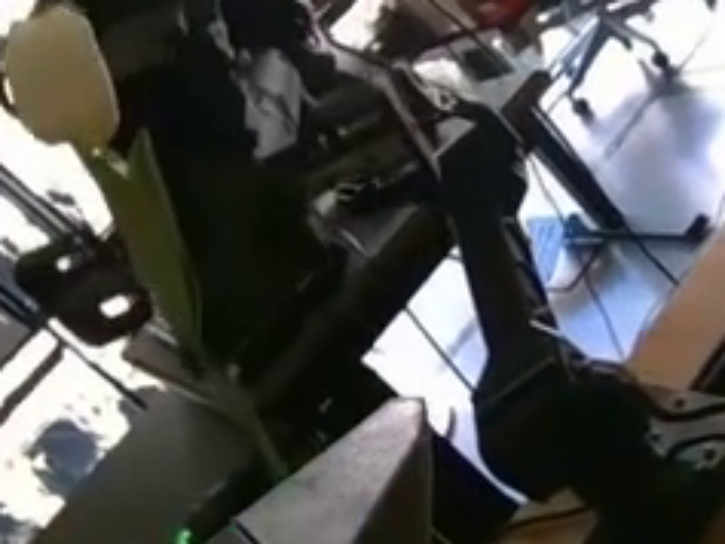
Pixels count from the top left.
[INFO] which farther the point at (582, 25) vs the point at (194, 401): the point at (582, 25)
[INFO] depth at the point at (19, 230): 11.3 ft
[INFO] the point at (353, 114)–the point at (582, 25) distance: 11.5 ft
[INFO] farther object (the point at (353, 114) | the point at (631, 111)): the point at (631, 111)
